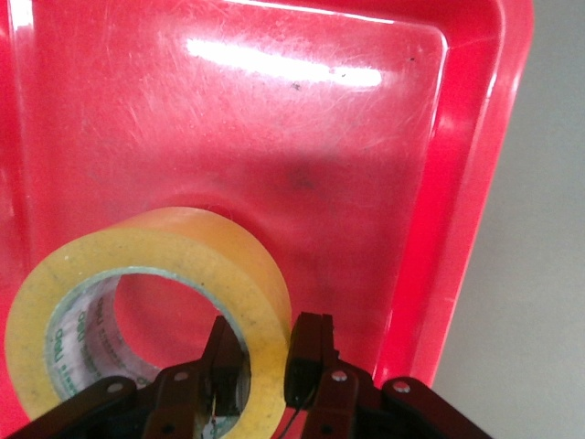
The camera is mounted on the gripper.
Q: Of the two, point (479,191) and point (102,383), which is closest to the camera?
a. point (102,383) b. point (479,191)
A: a.
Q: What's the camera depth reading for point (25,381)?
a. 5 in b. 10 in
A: a.
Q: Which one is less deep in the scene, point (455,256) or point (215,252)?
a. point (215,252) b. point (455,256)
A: a.
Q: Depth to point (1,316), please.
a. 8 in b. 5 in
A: a.
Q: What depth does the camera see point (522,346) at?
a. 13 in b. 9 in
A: b.
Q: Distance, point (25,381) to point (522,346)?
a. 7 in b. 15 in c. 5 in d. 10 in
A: d.
